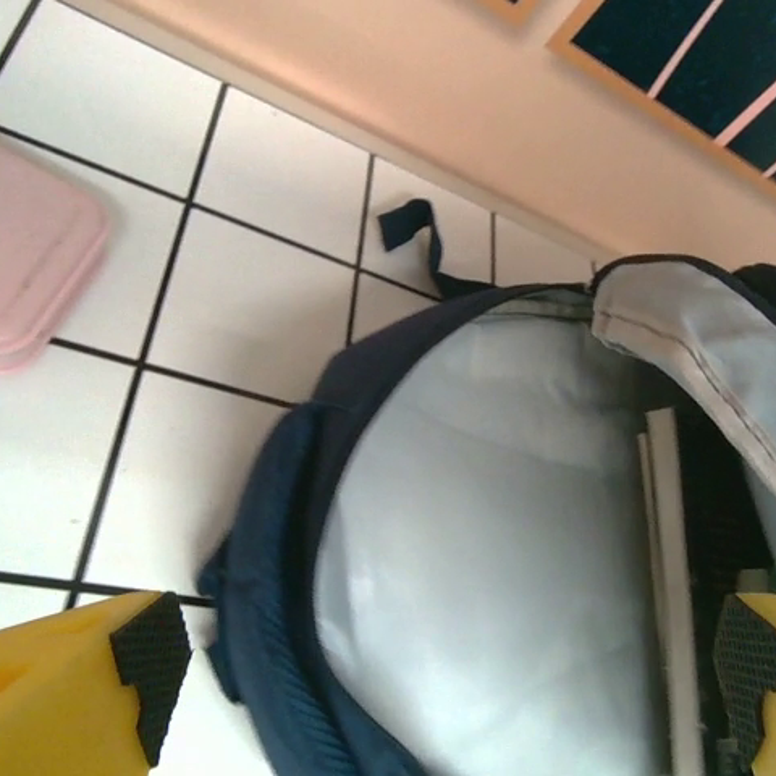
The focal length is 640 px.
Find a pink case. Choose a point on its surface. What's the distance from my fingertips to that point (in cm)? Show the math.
Where the fingertips would meet: pixel (451, 624), depth ≈ 9.4 cm
Pink case: pixel (15, 235), depth ≈ 25.7 cm
Forward = object depth - fingertip depth = 25.7 - 9.4 = 16.3 cm
Right of the fingertips ≈ -17.4 cm
Down from the fingertips ≈ -9.8 cm
Total distance = √(forward² + right² + down²) = √(16.3² + (-17.4)² + (-9.8)²) = 25.8 cm
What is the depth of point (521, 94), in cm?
42.9
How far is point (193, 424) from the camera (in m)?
0.30
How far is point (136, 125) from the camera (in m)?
0.34
